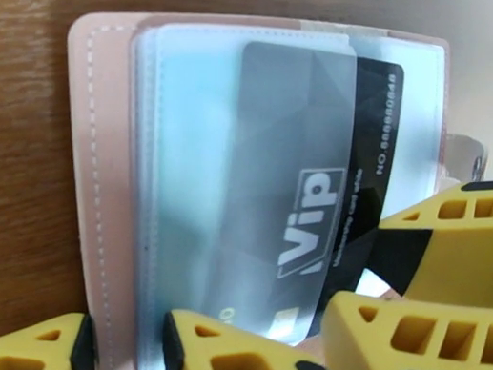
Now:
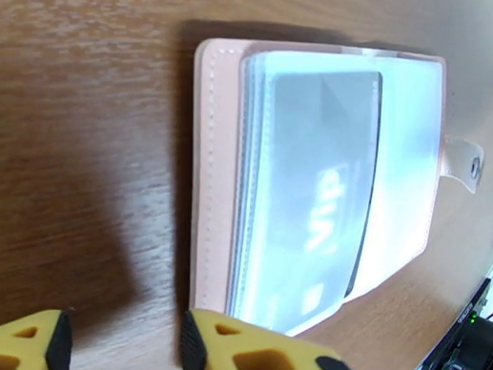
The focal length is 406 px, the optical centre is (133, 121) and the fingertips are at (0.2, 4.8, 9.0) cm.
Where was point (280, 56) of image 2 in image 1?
[177, 32]
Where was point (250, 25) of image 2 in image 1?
out of view
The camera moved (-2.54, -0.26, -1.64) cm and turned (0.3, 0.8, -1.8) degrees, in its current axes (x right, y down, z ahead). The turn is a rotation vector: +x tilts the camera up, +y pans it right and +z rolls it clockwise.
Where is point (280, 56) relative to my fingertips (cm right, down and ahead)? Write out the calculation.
In image 1: (177, 32)
Lens distortion: too large to triangulate
Depth by eye ≈ 8.6 cm
Right of the camera ≈ 3.3 cm
Down from the camera ≈ -1.5 cm
Offset = (right, down, depth) - fingertips = (3.3, -1.5, 8.6) - (0.2, 4.8, 9.0) = (3.1, -6.3, -0.4) cm
Is that point where the fingertips would close? no
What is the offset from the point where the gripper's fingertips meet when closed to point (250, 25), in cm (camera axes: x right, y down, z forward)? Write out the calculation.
In image 1: out of view, so can't triangulate
Depth by eye ≈ 10.5 cm
Right of the camera ≈ 3.2 cm
Down from the camera ≈ -2.6 cm
Offset = (right, down, depth) - fingertips = (3.2, -2.6, 10.5) - (0.2, 4.8, 9.0) = (3.0, -7.4, 1.5) cm
Is that point where the fingertips would close? no
